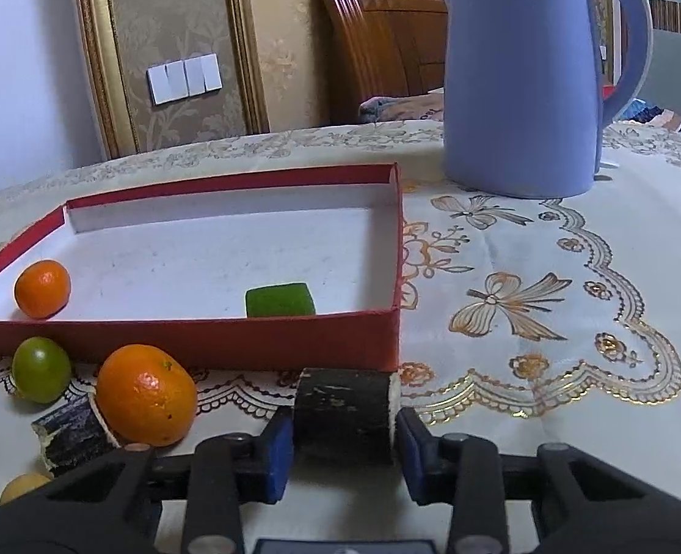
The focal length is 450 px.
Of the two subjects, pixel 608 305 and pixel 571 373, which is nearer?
pixel 571 373

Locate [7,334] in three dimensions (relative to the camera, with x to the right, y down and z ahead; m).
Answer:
(-0.194, 0.030, 0.212)

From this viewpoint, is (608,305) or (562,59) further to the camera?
(562,59)

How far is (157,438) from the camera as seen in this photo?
159mm

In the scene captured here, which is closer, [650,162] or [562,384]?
[562,384]

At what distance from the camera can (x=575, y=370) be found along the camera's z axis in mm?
180

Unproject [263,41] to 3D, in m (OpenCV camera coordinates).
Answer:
(-0.201, -0.618, 1.072)

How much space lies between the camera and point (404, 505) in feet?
0.46

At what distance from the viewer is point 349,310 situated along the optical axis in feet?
0.79

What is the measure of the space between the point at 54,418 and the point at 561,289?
256 mm

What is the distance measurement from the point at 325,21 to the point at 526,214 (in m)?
1.10

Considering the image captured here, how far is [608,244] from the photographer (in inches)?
10.81

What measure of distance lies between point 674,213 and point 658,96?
10.932ft

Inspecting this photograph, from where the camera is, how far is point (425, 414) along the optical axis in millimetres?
173

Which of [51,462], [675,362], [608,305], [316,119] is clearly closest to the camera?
[51,462]

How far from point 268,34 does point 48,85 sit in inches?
22.60

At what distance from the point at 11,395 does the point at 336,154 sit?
15.98 inches

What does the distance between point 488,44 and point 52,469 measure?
394 mm

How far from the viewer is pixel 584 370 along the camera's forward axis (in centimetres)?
17.9

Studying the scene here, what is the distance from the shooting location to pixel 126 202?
37.7 cm

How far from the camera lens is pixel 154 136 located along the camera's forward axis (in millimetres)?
957

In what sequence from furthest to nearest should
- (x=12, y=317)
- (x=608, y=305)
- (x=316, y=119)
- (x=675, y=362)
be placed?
(x=316, y=119), (x=12, y=317), (x=608, y=305), (x=675, y=362)

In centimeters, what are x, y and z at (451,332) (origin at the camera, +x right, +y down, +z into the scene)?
(5.4, 2.7, 21.7)
